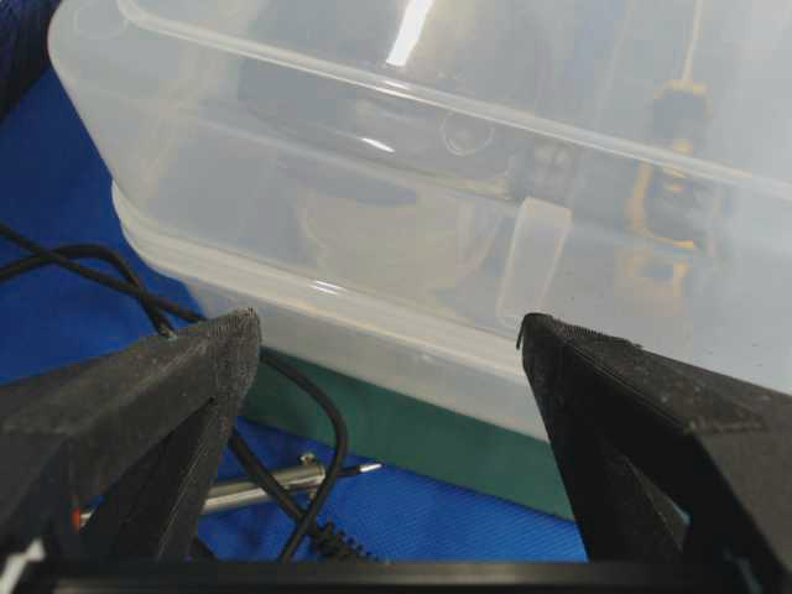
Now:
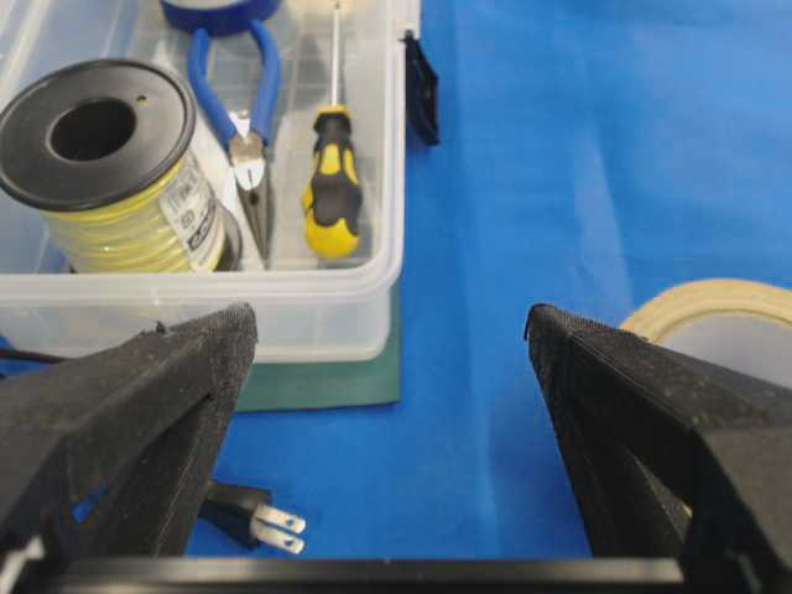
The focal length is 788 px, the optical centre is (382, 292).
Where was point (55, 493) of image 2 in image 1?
on the gripper
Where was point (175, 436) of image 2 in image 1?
on the gripper
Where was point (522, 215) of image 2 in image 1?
out of view
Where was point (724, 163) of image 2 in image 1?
out of view
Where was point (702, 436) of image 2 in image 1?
on the gripper
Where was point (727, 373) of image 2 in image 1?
on the gripper
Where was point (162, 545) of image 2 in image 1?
on the gripper
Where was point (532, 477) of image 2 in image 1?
out of view
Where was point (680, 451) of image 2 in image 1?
on the gripper
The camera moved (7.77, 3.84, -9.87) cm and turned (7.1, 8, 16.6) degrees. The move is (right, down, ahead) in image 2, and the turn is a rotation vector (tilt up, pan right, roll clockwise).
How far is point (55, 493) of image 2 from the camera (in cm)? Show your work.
Match in image 1: it moves with the camera, so can't triangulate
Depth ≈ 8.9 cm
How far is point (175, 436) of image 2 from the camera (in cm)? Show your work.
Match in image 1: it moves with the camera, so can't triangulate
Depth ≈ 13.7 cm
